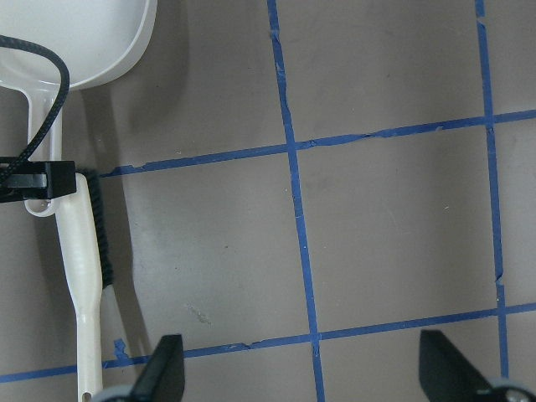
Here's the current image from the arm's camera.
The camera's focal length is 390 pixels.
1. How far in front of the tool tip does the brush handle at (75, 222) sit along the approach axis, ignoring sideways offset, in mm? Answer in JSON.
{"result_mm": 261}
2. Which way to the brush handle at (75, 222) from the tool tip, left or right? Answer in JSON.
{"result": "left"}
